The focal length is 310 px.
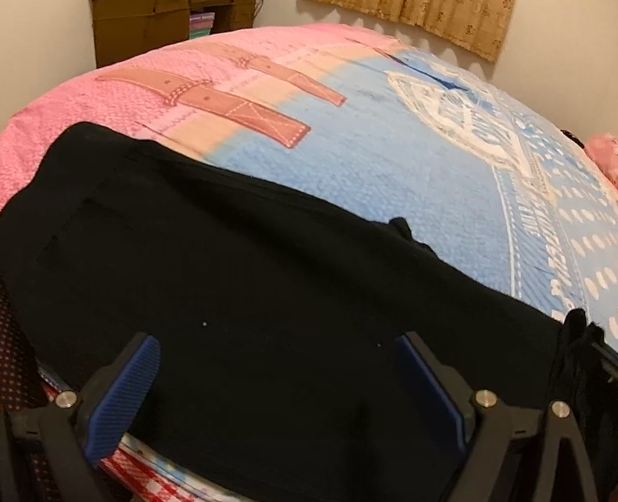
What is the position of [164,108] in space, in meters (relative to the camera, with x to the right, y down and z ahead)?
(-0.134, -0.137, 0.243)

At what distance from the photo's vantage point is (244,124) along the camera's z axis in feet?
0.836

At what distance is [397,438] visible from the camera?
0.406ft

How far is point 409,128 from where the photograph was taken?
0.344 meters

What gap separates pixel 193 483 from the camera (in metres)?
0.107

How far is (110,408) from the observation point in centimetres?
6.4

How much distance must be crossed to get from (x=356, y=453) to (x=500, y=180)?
14.01 inches

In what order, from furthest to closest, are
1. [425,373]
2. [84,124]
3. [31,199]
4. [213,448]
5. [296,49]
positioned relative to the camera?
[296,49] > [84,124] > [31,199] > [213,448] > [425,373]

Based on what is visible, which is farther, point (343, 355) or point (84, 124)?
point (84, 124)

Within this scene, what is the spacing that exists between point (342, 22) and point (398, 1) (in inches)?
19.40

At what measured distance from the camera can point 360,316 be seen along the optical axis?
15.3cm

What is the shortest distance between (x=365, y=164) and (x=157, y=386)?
22.9 cm

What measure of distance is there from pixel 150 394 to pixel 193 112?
24.1 cm

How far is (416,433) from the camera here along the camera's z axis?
12.6 centimetres

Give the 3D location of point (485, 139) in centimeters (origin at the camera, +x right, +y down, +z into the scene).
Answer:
(29.2, -17.8, 41.4)

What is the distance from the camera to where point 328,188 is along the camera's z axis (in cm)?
22.6

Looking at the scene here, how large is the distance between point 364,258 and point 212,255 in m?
0.084

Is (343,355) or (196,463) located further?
(343,355)

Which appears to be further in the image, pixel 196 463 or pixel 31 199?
pixel 31 199

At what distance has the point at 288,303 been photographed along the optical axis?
5.93 inches

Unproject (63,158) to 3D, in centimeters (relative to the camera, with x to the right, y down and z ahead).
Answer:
(-17.2, -6.7, 15.7)

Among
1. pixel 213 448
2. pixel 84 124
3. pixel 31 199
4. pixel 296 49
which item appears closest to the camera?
pixel 213 448

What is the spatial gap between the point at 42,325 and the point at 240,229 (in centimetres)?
12.6
